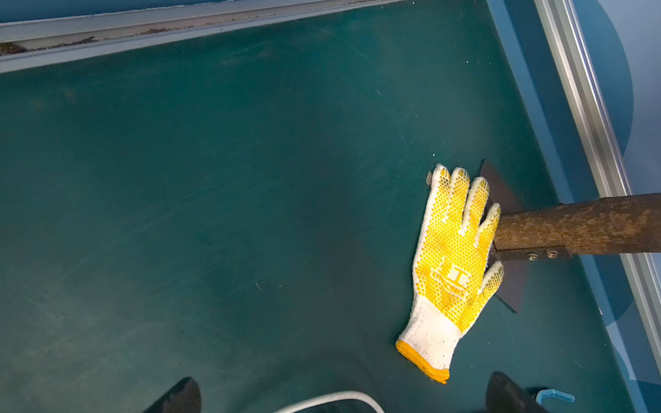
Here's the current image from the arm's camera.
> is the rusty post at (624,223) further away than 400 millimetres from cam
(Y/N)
N
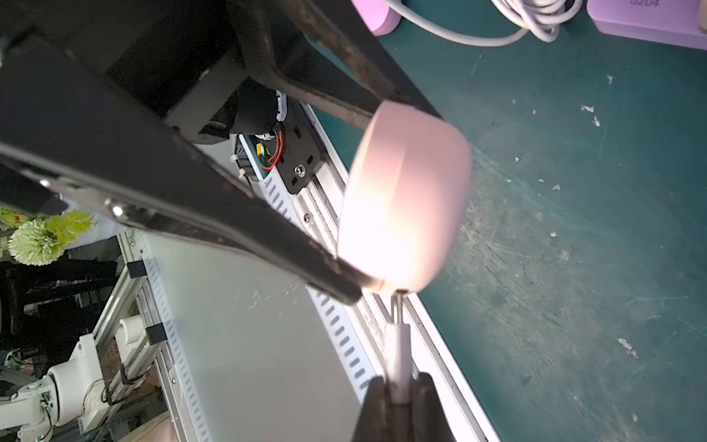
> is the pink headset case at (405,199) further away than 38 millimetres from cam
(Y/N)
Y
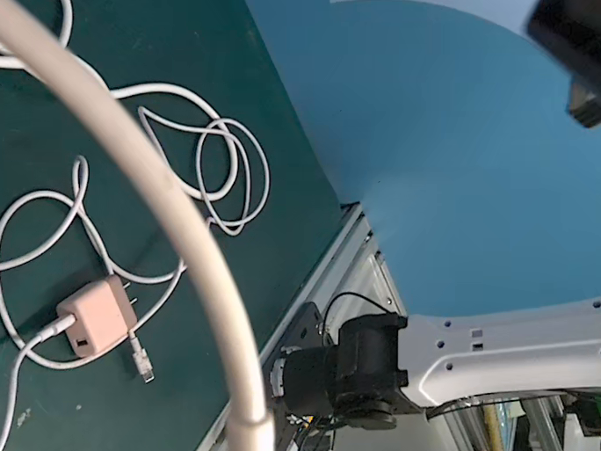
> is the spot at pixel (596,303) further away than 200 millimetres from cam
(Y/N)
Y
